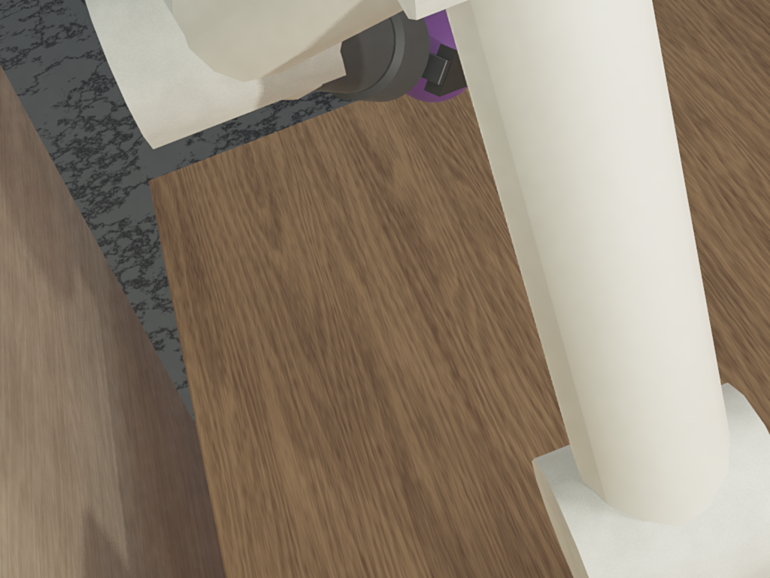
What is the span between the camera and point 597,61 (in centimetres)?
48.8

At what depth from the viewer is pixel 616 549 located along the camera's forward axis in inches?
25.26

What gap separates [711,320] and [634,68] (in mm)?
561

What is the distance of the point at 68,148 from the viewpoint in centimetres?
282.5

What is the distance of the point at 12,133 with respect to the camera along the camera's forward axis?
123.0 centimetres

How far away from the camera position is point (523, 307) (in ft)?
3.59

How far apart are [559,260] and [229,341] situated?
2.151ft

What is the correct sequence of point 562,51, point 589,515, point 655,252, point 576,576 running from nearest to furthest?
point 562,51 < point 655,252 < point 589,515 < point 576,576

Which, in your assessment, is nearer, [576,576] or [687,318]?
[687,318]

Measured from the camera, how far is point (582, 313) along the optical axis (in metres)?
0.56

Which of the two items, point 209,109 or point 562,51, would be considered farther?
point 209,109

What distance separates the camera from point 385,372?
108.3cm

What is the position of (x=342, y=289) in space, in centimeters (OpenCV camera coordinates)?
(-3.8, 0.0, 117.7)

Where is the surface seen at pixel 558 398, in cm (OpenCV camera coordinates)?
(8.3, 5.3, 63.3)

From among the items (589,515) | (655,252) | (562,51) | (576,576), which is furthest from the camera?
(576,576)

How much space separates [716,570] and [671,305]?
0.16m

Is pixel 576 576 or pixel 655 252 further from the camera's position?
pixel 576 576

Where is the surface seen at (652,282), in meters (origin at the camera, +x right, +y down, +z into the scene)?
(0.113, -0.003, 0.554)

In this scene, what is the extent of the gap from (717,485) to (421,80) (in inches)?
15.17

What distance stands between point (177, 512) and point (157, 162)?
4.825ft

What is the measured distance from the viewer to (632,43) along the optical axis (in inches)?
19.45

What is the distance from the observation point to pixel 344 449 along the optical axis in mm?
1031

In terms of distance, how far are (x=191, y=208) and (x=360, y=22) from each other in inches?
31.20
